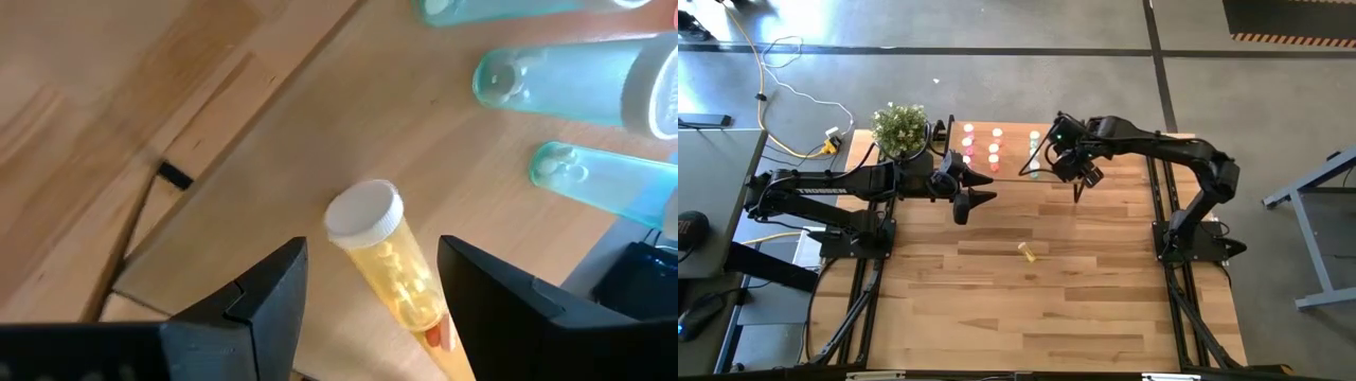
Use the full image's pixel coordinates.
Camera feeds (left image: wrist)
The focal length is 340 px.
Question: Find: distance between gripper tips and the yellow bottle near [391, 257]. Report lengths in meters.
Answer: ~0.005 meters

